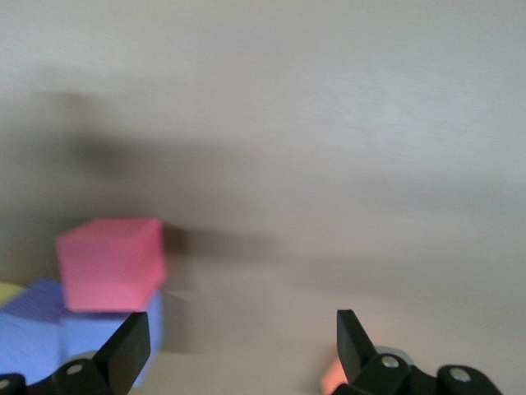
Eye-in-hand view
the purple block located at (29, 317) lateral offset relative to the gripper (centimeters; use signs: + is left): +17.7
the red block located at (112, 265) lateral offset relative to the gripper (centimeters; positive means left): +10.7
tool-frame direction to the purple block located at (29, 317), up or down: down
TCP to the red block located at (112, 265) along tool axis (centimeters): 8.2
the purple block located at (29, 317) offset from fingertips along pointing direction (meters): 0.086
